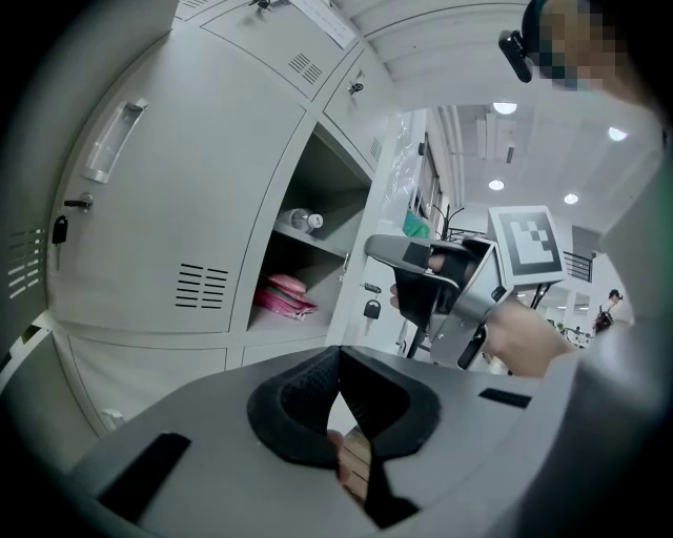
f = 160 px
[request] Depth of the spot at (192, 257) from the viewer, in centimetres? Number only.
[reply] 16.3
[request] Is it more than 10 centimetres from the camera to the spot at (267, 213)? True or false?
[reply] True
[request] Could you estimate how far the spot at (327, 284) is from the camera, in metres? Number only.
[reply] 0.534
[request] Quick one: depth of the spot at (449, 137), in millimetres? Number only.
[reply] 2846
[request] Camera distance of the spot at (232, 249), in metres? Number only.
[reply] 0.203
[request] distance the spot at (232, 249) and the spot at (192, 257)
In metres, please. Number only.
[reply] 0.056
